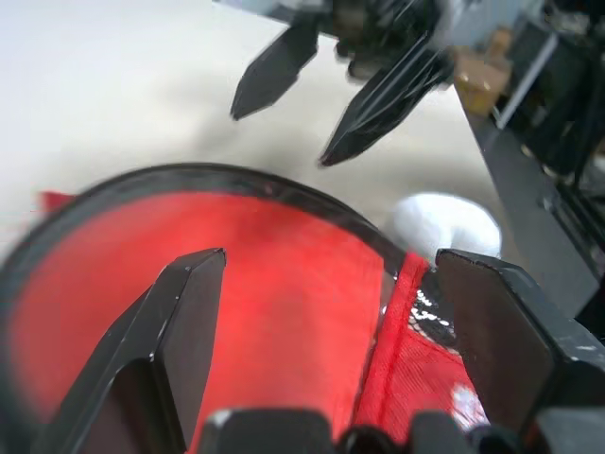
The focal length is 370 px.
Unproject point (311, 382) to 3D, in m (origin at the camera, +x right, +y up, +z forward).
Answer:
(0.004, -0.061, 0.147)

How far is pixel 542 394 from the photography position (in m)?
0.063

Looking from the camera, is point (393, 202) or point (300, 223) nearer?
point (300, 223)

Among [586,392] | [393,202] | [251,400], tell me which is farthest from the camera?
[393,202]

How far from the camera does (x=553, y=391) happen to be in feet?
0.203

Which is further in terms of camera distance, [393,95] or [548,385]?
[393,95]

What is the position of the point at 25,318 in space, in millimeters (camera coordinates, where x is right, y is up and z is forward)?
(-103, -33, 138)

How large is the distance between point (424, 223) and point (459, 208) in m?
0.026

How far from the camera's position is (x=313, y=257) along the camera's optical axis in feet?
0.649

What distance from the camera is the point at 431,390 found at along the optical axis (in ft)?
0.498

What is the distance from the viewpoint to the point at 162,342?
6.1 cm

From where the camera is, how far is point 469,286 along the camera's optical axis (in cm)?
8.6

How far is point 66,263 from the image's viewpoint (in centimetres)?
15.9

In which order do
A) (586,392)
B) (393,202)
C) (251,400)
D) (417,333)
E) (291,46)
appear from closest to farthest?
1. (586,392)
2. (251,400)
3. (417,333)
4. (291,46)
5. (393,202)

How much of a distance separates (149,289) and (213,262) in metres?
0.022

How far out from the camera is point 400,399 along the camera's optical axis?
0.147 meters

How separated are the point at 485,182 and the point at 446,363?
0.228m

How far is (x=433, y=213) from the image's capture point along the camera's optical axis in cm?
22.3

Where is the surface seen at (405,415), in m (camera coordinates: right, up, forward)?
(0.040, -0.072, 0.142)

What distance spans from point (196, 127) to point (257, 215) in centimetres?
11.9

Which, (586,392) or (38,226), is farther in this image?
(38,226)

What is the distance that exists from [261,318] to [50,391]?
0.079m

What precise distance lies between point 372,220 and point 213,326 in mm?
185
